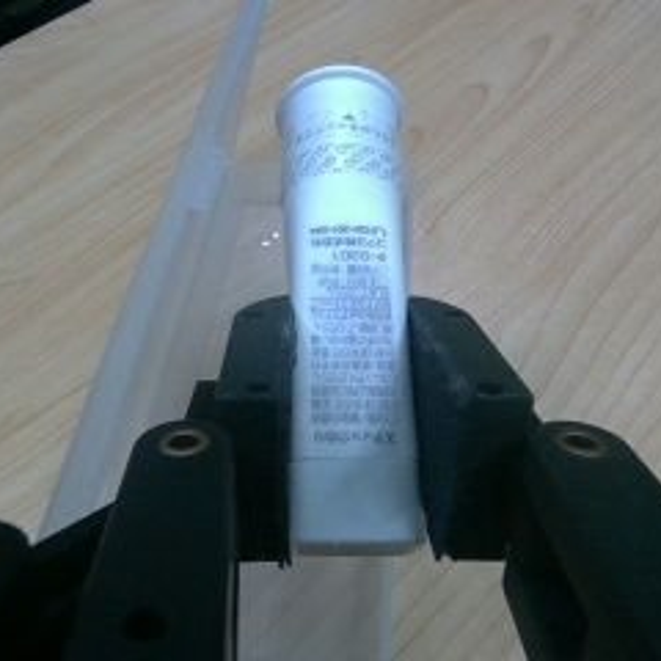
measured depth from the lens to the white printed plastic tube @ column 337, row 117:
4.7 inches
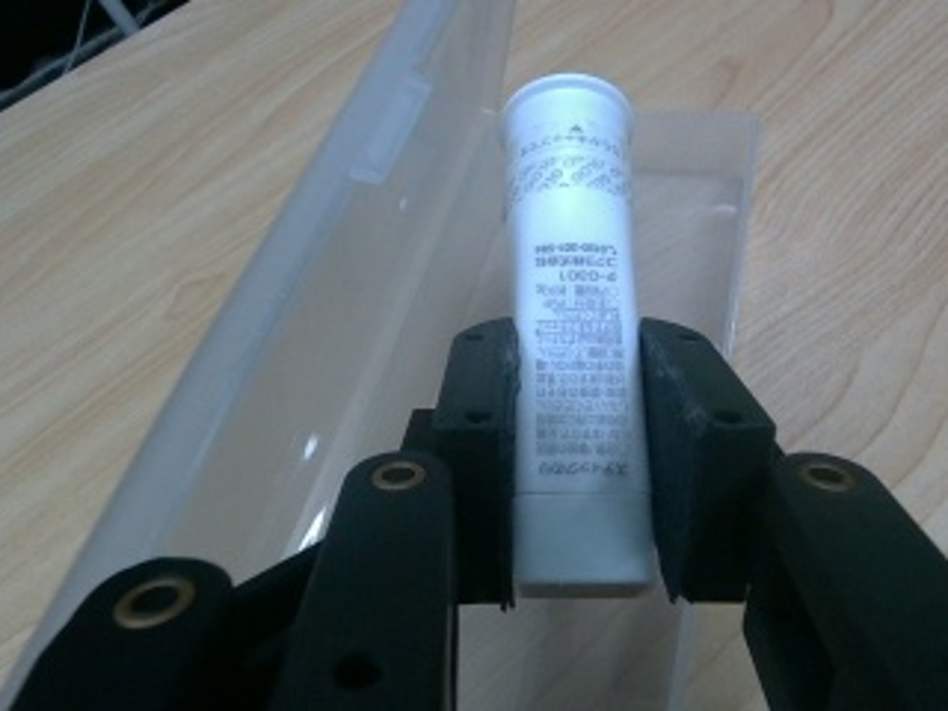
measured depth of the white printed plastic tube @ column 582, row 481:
3.6 inches
